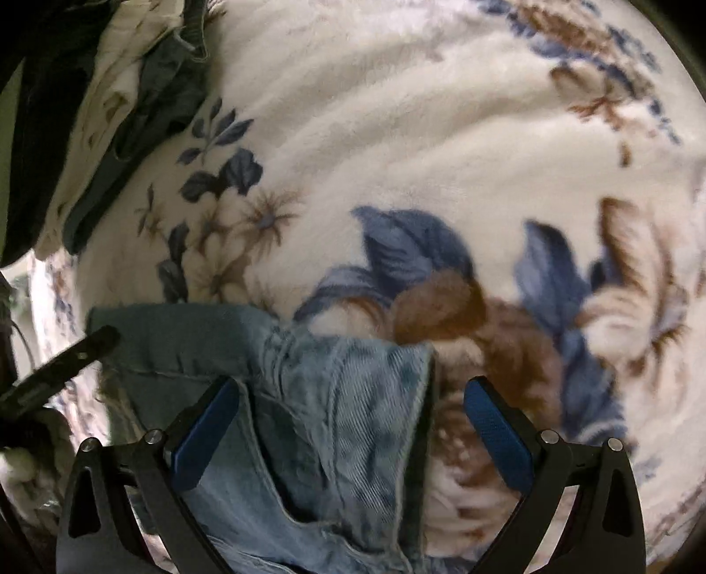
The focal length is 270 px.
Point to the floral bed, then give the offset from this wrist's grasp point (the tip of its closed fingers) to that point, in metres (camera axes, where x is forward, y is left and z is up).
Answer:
(397, 133), offset (-0.022, -0.019, 0.112)

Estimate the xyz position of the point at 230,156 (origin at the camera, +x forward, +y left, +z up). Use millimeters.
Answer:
(133, 73, 84)

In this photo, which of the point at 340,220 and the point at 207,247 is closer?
the point at 340,220

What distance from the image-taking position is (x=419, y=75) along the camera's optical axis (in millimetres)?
99

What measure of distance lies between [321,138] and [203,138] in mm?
91

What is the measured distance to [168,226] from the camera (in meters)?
0.15

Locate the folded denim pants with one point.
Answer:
[336, 424]

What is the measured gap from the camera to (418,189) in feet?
0.35

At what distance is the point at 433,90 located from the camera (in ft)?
0.32

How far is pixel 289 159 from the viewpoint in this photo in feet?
0.41

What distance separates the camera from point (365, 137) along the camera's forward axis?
112 millimetres

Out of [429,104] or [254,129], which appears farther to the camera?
[254,129]

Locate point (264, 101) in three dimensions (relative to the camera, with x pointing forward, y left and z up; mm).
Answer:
(123, 54, 116)

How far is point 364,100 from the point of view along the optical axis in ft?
0.36

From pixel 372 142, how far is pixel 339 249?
53 millimetres

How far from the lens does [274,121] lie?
124 mm

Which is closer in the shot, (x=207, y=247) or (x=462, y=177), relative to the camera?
(x=462, y=177)

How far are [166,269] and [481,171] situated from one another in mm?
199

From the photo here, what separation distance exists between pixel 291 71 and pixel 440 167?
0.11 metres
